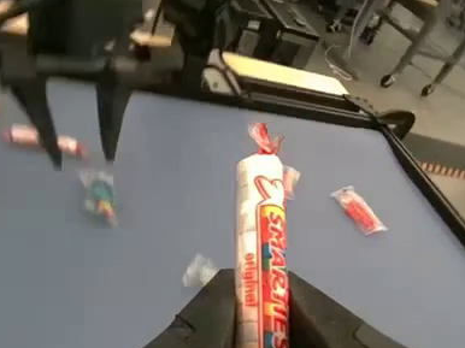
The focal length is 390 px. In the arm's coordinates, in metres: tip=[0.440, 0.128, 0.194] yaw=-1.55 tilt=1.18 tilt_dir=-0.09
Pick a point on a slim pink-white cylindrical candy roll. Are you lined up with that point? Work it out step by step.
Slim pink-white cylindrical candy roll: at (263, 258)
Going straight down, the gripper lands at: (260, 282)
Gap right in the image ≈ -0.007 m
Gap up in the image ≈ -0.009 m, ignoring height (the point only appears above the landing spot because of the viewpoint)
Image right, in the arm's axes = (cos(yaw), sin(yaw)) = (cos(-1.55), sin(-1.55)) = (0.021, -1.000)
Image up, in the arm's axes = (-sin(yaw), cos(yaw)) = (1.000, 0.021)
Move = gap right * image right + gap up * image up = -0.007 * (0.021, -1.000) + (-0.009) * (1.000, 0.021) = (-0.009, 0.007) m
New position = tip + move = (0.440, 0.128) + (-0.009, 0.007) = (0.431, 0.135) m
Distance to move = sqrt((-0.009)^2 + 0.007^2) = 0.011 m
Lined up (within 0.02 m)? 0.011 < 0.02, so yes
